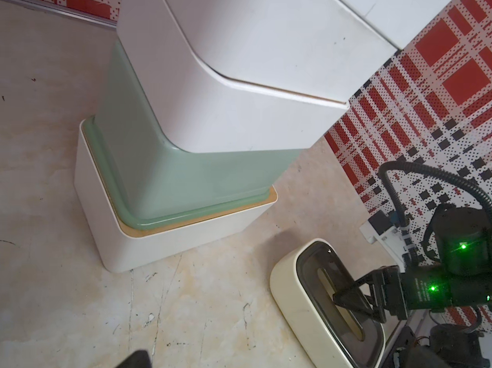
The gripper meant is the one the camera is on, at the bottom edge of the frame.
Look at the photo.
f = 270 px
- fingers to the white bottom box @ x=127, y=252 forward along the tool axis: 15.5 centimeters.
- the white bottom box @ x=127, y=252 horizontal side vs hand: Left.
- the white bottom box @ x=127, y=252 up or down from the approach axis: Down.
